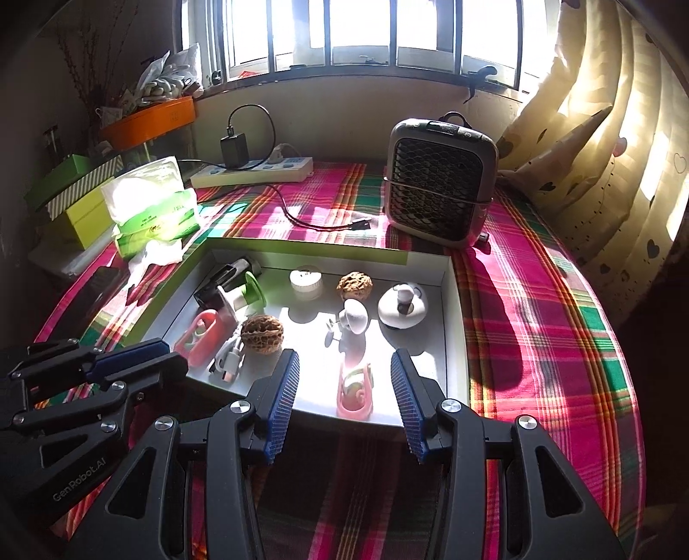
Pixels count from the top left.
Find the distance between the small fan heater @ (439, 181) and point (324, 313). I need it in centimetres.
16.9 cm.

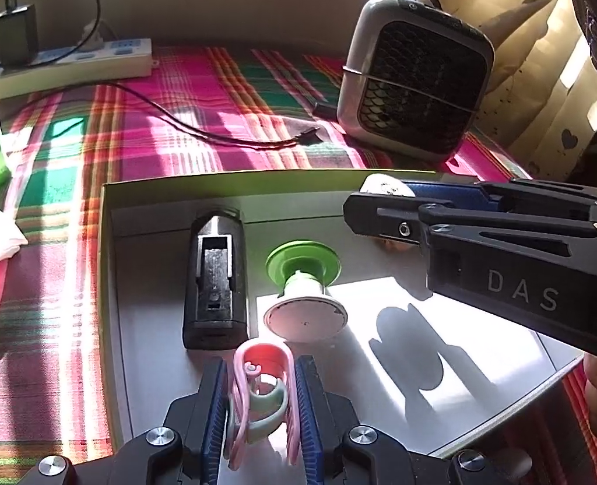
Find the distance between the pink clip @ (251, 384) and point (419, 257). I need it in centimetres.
13.8 cm.

